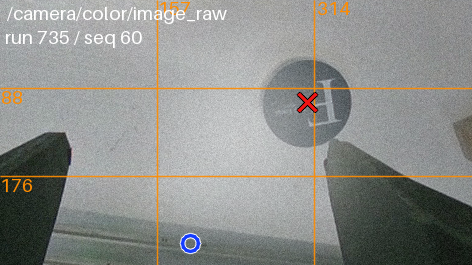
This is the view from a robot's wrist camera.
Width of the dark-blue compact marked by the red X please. 6.4 cm
